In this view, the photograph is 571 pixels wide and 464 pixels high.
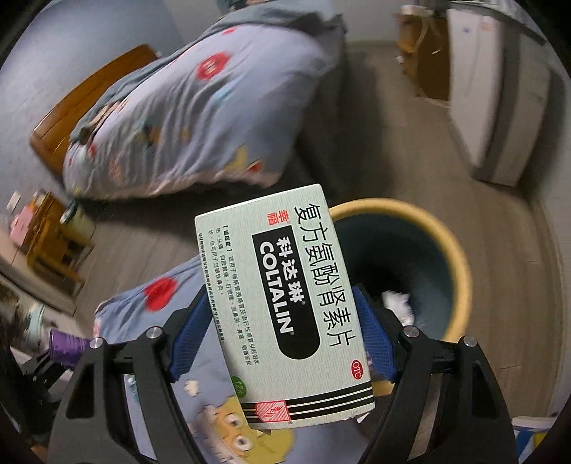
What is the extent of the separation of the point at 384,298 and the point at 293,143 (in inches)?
13.02

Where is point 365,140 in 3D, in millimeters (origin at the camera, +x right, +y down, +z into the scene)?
(330, -373, 774)

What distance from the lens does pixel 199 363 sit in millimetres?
276

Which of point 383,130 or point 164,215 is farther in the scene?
point 164,215

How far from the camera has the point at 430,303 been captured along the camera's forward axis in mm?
286

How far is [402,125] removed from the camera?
0.771 metres

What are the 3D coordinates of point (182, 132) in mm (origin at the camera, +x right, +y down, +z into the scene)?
(-231, -235, 431)

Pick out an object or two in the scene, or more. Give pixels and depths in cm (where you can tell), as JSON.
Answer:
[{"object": "bin", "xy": [460, 271], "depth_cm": 20.4}, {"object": "wooden stool", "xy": [50, 243]}, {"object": "pale green medicine box", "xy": [271, 250], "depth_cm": 10.2}]

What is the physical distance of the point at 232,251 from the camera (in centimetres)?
10.4

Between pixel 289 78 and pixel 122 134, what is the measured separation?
2.109ft

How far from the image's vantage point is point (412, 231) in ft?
0.926

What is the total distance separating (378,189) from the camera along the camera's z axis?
63.3cm

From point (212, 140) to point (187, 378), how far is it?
0.396 metres

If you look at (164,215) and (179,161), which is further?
(164,215)

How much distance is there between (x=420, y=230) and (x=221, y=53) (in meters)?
0.494

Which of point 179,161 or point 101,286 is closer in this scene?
point 179,161

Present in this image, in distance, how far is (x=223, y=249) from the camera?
0.105m

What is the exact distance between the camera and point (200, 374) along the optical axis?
10.50 inches
